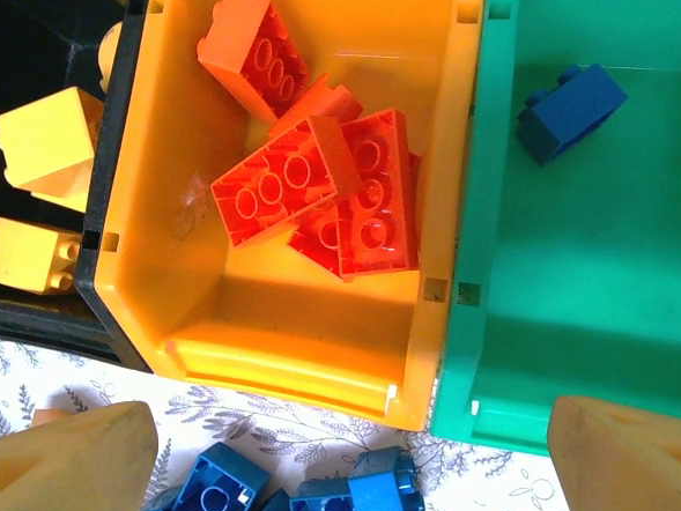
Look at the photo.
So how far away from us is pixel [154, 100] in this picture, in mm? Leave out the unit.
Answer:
162
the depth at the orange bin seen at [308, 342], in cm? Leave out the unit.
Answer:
20.6
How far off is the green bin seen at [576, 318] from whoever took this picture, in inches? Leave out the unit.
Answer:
7.7
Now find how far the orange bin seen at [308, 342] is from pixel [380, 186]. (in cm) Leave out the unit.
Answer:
7.9
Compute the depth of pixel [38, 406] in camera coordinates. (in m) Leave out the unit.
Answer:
0.253
